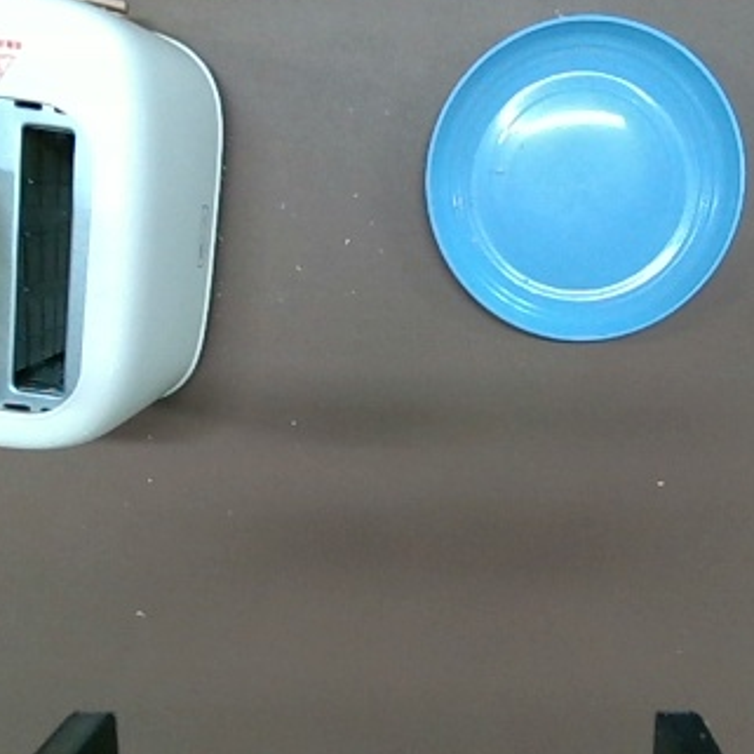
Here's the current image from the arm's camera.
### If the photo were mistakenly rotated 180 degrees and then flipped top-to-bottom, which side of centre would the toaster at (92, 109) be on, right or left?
right

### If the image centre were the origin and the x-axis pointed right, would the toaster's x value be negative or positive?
negative

